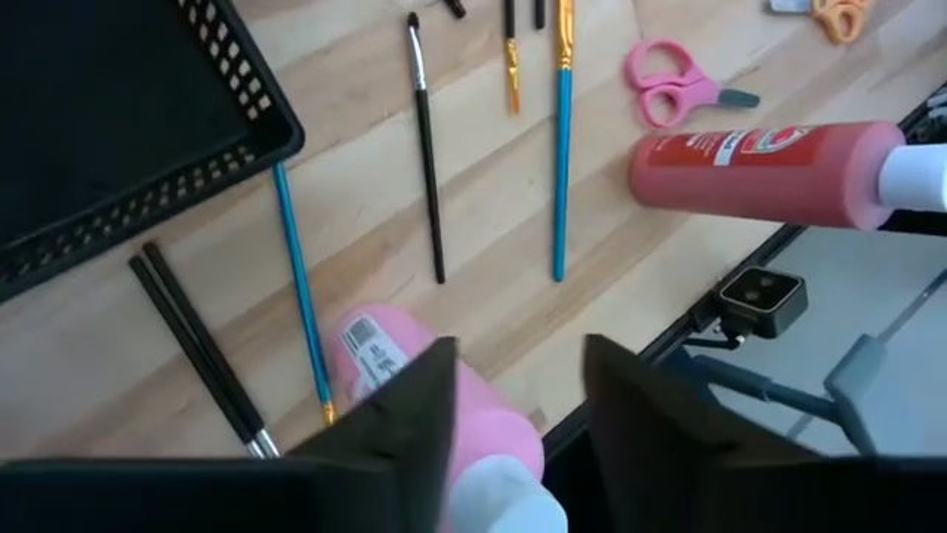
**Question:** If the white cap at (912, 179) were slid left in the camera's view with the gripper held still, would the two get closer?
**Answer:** yes

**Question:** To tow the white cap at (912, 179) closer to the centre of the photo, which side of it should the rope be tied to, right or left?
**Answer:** left

